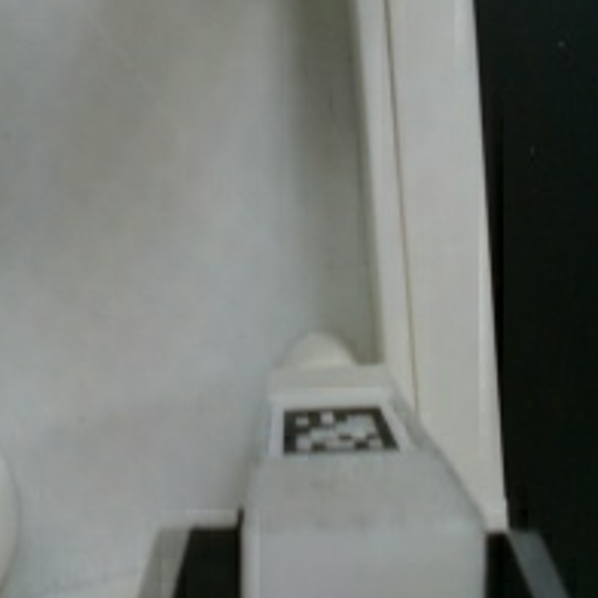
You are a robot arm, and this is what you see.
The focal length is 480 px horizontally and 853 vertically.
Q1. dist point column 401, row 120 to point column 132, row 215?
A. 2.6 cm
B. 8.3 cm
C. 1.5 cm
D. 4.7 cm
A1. B

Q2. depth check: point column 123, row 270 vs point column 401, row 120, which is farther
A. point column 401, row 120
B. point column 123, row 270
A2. B

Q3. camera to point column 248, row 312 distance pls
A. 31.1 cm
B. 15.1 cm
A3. B

